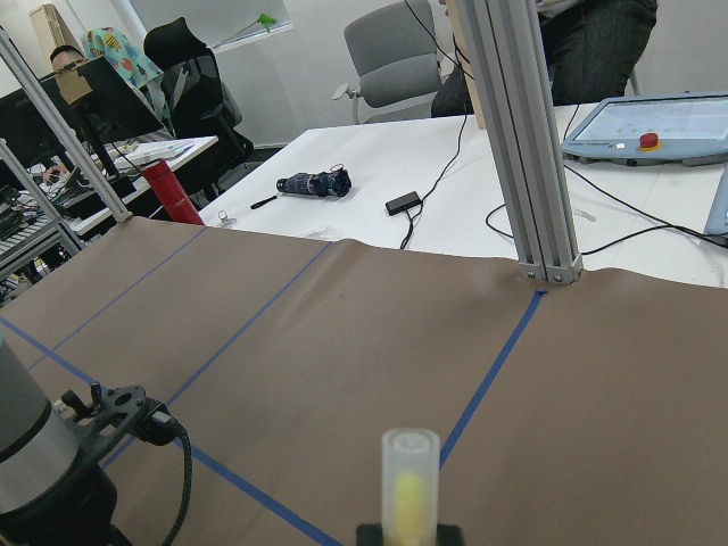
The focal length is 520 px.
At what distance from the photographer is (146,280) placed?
1070mm

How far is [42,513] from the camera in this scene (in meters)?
0.368

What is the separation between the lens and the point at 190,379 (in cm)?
74.4

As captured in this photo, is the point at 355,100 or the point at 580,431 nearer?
the point at 580,431

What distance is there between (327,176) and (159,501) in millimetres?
877

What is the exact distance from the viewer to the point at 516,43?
18.56 inches

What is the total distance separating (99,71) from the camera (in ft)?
6.236

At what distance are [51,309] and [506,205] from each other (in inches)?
39.82

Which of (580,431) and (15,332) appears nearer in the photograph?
(580,431)

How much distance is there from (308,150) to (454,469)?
133.2 cm

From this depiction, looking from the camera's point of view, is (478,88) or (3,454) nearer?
(3,454)

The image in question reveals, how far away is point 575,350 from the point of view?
1.760 ft

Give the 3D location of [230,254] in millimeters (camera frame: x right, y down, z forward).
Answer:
(-260, -33, 1019)

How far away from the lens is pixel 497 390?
0.534 metres

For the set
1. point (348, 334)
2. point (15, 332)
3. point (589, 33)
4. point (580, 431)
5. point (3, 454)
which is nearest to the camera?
point (3, 454)

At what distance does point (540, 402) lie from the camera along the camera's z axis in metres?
0.504

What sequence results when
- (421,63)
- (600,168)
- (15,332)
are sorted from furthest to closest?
1. (421,63)
2. (15,332)
3. (600,168)

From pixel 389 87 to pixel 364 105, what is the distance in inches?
9.32

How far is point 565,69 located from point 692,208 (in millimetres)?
643

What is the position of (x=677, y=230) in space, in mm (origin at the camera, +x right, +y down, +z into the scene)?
(461, -60, 771)

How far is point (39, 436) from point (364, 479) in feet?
0.927

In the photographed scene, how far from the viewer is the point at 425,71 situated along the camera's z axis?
98.25 inches

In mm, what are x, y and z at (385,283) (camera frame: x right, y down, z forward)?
(30, 18, 754)
